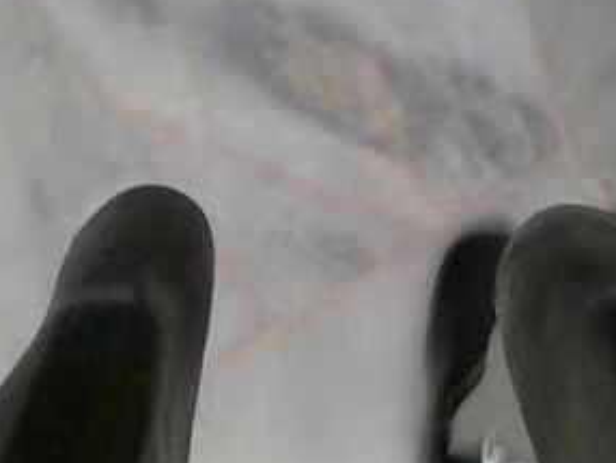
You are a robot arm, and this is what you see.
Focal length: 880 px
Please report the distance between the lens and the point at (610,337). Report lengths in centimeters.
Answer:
The camera is 7.6 cm from the point at (610,337).
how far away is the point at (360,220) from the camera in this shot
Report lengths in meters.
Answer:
Somewhere near 0.646 m.
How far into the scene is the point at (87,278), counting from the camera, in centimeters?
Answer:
Looks like 8.3 cm.
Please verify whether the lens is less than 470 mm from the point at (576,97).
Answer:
No
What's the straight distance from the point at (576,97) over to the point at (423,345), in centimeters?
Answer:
I get 21.5 cm.
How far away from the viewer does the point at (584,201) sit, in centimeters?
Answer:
The point at (584,201) sits about 64.3 cm away.
